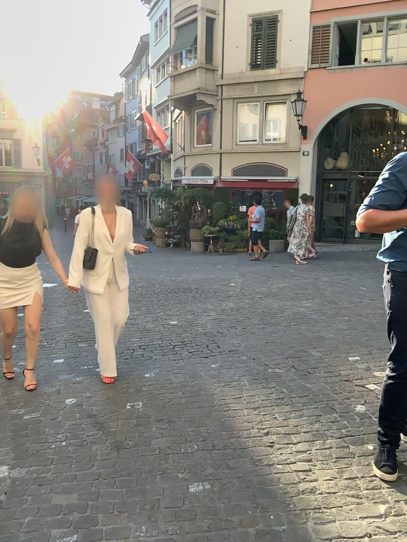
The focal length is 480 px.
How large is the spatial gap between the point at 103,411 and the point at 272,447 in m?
1.23

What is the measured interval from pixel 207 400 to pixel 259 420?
487 mm

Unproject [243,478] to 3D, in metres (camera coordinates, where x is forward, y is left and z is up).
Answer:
(2.42, -0.20, -1.04)

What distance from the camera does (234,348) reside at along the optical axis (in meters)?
4.67

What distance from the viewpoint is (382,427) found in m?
2.48

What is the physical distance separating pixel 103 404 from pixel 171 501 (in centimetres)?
134

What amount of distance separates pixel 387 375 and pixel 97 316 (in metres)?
2.25

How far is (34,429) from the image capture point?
307 centimetres

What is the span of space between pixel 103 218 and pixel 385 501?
8.64 ft

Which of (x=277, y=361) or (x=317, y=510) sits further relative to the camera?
(x=277, y=361)

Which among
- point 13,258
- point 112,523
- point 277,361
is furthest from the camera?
point 277,361

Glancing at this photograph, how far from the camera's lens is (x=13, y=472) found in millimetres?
2538

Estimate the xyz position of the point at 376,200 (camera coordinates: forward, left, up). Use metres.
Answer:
(2.33, -0.84, 0.35)

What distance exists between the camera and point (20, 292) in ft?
12.0

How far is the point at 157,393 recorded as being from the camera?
11.9 feet

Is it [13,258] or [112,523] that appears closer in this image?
[112,523]

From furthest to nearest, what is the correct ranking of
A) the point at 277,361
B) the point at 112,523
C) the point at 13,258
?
the point at 277,361, the point at 13,258, the point at 112,523

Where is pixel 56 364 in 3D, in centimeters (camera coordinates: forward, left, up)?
(438, 134, -85)

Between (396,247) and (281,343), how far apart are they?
8.73 feet

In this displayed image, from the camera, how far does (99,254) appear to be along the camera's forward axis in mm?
3751

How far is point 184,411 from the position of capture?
328 cm

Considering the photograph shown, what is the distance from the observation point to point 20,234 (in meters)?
3.61
